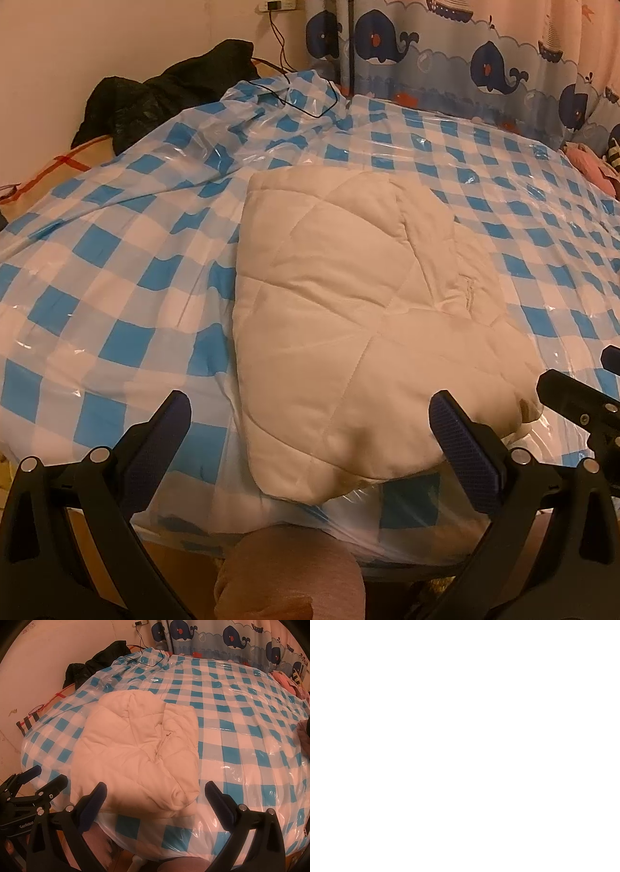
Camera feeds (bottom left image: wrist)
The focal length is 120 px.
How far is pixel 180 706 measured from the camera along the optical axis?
319mm

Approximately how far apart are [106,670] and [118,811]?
2.293 feet

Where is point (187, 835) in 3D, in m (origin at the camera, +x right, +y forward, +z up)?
(0.064, 0.191, -0.174)

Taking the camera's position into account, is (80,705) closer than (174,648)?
Yes

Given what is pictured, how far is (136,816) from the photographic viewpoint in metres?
0.23

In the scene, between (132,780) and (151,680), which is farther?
(151,680)

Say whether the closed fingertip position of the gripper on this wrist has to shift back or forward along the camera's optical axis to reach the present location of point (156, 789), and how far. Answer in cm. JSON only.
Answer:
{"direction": "forward", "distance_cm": 3.6}

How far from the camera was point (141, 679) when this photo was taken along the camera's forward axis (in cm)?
60.2

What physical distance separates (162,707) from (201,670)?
565mm

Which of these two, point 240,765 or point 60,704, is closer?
point 240,765

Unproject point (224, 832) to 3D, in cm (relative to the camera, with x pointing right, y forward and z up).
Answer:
(14.2, 17.6, -17.2)

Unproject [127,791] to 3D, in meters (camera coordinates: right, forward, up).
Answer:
(-0.041, 0.162, -0.059)

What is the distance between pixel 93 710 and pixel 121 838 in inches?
12.68

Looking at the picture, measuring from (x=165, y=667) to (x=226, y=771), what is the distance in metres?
0.75

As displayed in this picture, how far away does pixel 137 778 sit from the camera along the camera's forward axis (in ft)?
0.56

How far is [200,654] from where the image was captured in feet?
2.33

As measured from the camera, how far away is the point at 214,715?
382 mm

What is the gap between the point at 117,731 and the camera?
0.23 meters

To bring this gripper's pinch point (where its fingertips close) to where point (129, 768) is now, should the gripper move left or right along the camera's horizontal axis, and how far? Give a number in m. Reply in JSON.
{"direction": "left", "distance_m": 0.042}

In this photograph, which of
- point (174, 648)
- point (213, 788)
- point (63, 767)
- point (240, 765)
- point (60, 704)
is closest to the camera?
point (213, 788)

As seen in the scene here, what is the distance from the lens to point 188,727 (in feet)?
0.91

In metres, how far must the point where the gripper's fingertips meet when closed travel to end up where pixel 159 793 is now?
0.04

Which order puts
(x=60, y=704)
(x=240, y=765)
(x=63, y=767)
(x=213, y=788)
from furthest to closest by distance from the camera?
(x=60, y=704) → (x=63, y=767) → (x=240, y=765) → (x=213, y=788)

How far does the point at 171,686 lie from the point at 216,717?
1.055ft

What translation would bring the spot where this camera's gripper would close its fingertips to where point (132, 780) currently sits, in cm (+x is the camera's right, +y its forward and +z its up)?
(-3.5, 4.0, -0.7)

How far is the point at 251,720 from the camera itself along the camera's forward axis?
33.1cm

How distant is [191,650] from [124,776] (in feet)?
3.63
